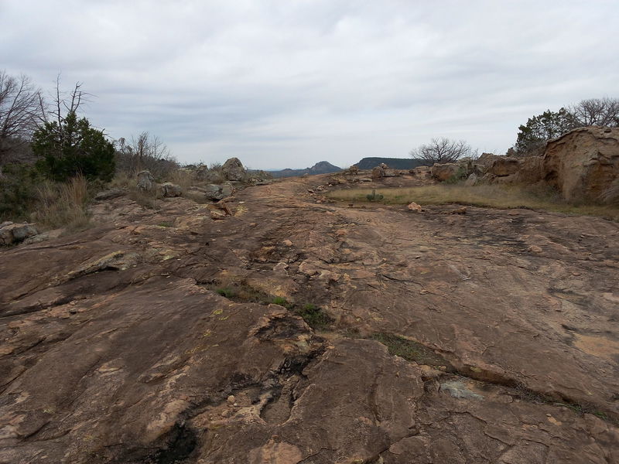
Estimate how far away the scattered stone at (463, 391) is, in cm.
219.5
